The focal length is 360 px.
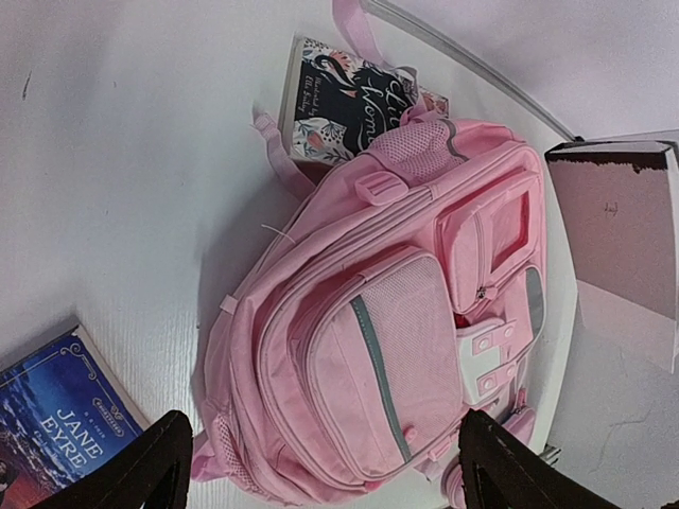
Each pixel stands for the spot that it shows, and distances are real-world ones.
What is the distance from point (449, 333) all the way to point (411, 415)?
0.282 feet

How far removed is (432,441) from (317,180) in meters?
0.296

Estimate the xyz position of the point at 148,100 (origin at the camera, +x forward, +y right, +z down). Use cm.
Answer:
(26.4, -15.5, -12.6)

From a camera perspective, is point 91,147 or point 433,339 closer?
point 91,147

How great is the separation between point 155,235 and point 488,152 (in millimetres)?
311

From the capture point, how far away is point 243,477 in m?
0.247

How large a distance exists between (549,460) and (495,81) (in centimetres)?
83.5

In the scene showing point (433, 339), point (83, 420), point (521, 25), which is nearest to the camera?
point (83, 420)

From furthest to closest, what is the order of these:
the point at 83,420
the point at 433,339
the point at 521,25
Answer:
1. the point at 521,25
2. the point at 433,339
3. the point at 83,420

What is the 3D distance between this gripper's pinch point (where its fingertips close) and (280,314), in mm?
153

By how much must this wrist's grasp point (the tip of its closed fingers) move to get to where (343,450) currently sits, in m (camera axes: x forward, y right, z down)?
(0.179, 0.010, 0.119)

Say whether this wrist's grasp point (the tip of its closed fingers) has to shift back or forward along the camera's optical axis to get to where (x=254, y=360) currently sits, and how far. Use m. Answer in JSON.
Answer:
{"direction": "forward", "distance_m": 0.152}

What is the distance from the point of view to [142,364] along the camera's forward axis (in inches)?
10.57

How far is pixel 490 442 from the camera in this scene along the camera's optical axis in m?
0.074

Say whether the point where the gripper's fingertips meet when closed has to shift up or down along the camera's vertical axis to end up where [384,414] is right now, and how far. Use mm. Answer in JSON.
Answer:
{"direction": "down", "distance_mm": 93}

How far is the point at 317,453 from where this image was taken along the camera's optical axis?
10.84 inches

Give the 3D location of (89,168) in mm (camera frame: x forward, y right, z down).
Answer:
(243, -195, -64)

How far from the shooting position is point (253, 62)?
1.011 feet

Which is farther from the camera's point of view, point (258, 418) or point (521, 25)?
point (521, 25)

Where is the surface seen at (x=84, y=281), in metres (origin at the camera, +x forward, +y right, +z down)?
(0.244, -0.198, 0.027)

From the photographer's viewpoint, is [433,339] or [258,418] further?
[433,339]

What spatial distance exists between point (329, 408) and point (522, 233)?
27.7 cm

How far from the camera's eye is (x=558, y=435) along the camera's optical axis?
2.169 ft

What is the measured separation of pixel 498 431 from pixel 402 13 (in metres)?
0.499

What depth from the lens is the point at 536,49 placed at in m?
0.434

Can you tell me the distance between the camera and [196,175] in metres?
0.289

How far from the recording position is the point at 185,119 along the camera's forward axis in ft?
0.923
